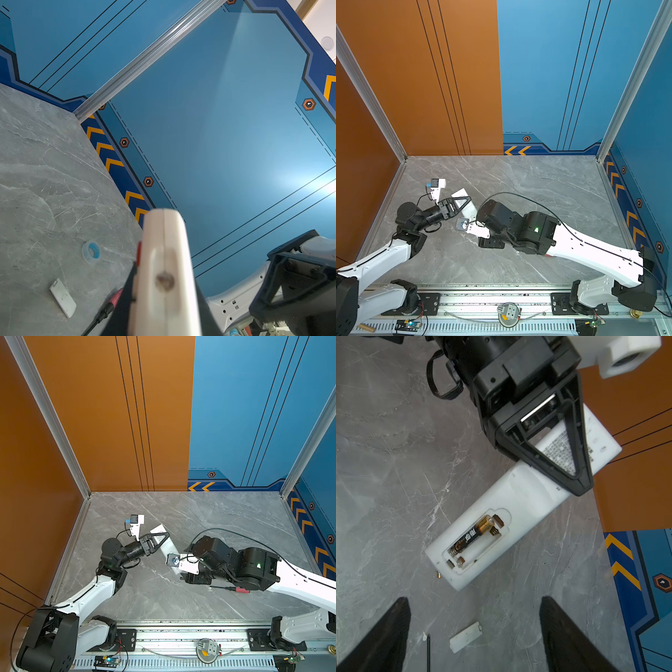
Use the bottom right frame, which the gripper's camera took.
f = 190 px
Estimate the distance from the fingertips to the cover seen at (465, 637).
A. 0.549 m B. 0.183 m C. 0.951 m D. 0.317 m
D
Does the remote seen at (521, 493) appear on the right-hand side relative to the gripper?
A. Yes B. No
A
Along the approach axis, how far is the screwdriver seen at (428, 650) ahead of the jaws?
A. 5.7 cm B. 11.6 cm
B
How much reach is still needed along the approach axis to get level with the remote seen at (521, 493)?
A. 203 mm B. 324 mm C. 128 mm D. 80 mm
D
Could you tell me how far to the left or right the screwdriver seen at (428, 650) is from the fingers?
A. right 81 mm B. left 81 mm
B
